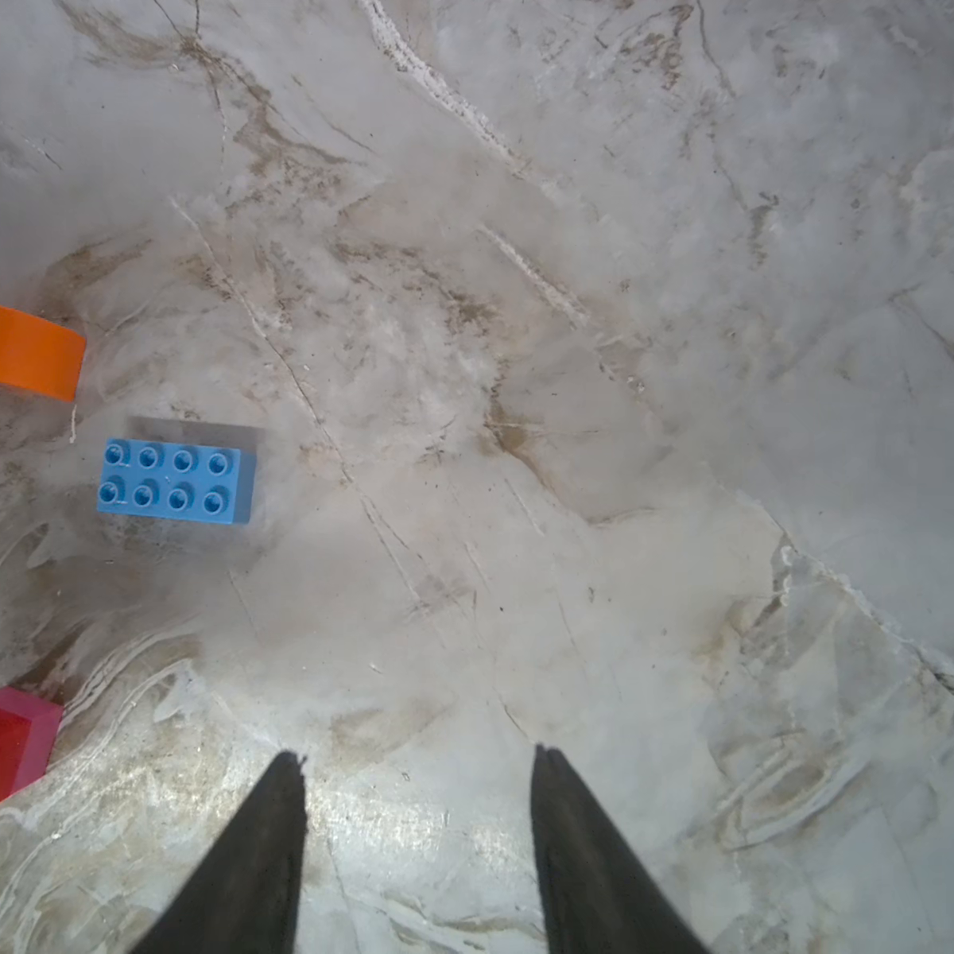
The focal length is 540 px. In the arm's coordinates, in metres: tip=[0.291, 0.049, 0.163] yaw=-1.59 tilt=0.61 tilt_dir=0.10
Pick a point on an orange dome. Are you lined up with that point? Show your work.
Orange dome: at (1, 350)
Going straight down, the gripper lands at: (450, 643)
Gap right in the picture: about -0.199 m
Gap up in the picture: about 0.119 m
Picture right, in the arm's axes = (cos(yaw), sin(yaw)) = (cos(-1.59), sin(-1.59)) = (-0.019, -1.000)
Picture up, in the arm's axes = (-sin(yaw), cos(yaw)) = (1.000, -0.019)
Move = gap right * picture right + gap up * picture up = -0.199 * (-0.019, -1.000) + 0.119 * (1.000, -0.019) = (0.123, 0.197) m
Goal = tip + move = (0.291, 0.049) + (0.123, 0.197) = (0.414, 0.246) m
Distance to move = sqrt(0.123^2 + 0.197^2) = 0.232 m
Lined up (within 0.02 m)? 0.232 >= 0.02, so no
